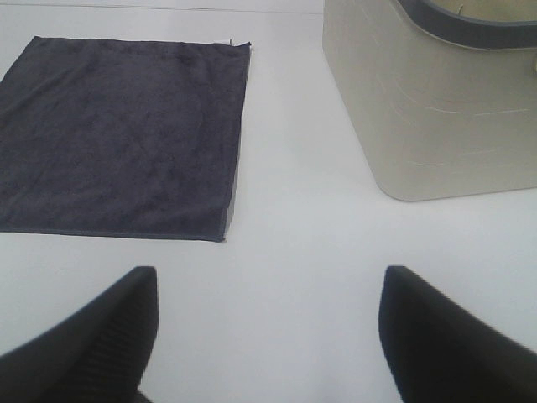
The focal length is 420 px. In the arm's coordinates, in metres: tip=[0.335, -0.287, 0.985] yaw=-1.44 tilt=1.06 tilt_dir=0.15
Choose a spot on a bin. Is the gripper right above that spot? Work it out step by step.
Bin: pixel (436, 110)
Going straight down, the gripper lands: below the image
Gap right in the image ~ 0.135 m
Gap up in the image ~ 0.209 m
Image right, in the arm's axes = (cos(yaw), sin(yaw)) = (cos(-1.44), sin(-1.44)) = (0.130, -0.991)
Image up, in the arm's axes = (-sin(yaw), cos(yaw)) = (0.991, 0.130)
Move = gap right * image right + gap up * image up = 0.135 * (0.130, -0.991) + 0.209 * (0.991, 0.130) = (0.225, -0.107) m
Goal = tip + move = (0.335, -0.287) + (0.225, -0.107) = (0.560, -0.394) m
Distance to move = sqrt(0.225**2 + (-0.107)**2) = 0.249 m
Lined up (within 0.02 m)? 0.249 >= 0.02, so no
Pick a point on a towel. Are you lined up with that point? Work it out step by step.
Towel: pixel (118, 135)
Going straight down, the gripper lands: below the image
Gap right in the image ~ -0.178 m
Gap up in the image ~ 0.317 m
Image right, in the arm's axes = (cos(yaw), sin(yaw)) = (cos(-1.44), sin(-1.44)) = (0.130, -0.991)
Image up, in the arm's axes = (-sin(yaw), cos(yaw)) = (0.991, 0.130)
Move = gap right * image right + gap up * image up = -0.178 * (0.130, -0.991) + 0.317 * (0.991, 0.130) = (0.291, 0.218) m
Goal = tip + move = (0.335, -0.287) + (0.291, 0.218) = (0.626, -0.069) m
Distance to move = sqrt(0.291**2 + 0.218**2) = 0.364 m
Lined up (within 0.02 m)? 0.364 >= 0.02, so no
